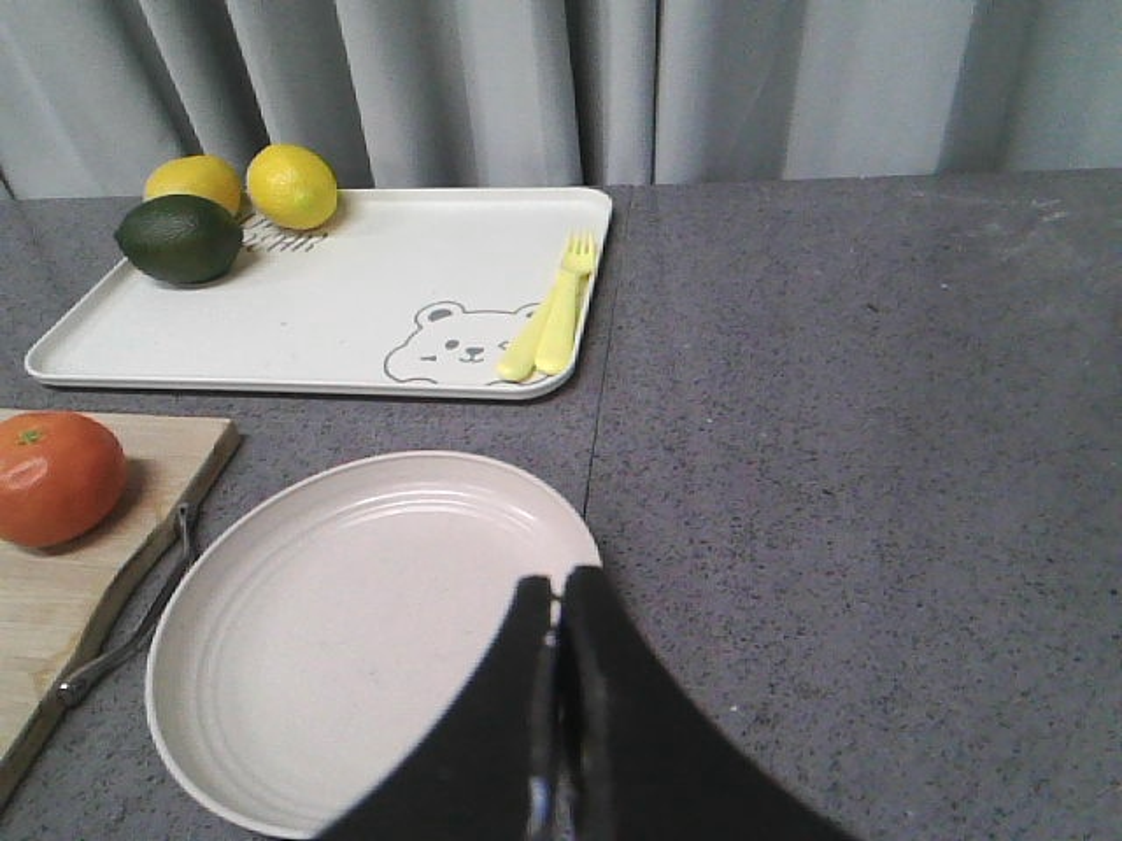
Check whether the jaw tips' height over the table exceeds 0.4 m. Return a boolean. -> false
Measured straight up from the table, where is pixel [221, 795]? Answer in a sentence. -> Its height is 0.020 m.
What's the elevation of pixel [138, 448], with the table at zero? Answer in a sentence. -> Its height is 0.015 m.
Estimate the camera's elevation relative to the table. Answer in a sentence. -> The camera is at 0.327 m.
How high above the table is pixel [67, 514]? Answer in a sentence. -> It's 0.039 m up.
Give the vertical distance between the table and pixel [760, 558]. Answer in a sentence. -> Its height is 0.000 m.
